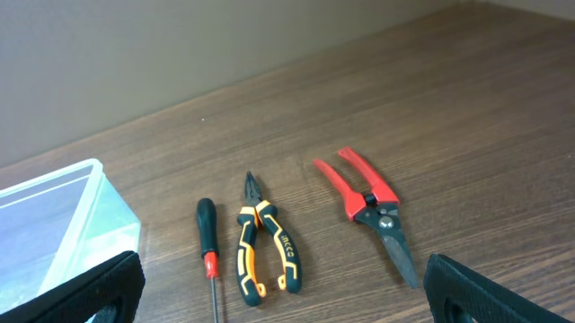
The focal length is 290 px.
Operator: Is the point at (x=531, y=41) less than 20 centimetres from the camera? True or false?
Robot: false
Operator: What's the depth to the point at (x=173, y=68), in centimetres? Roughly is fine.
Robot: 56 centimetres, roughly.
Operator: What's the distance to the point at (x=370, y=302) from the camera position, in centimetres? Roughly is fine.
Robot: That's 22 centimetres.
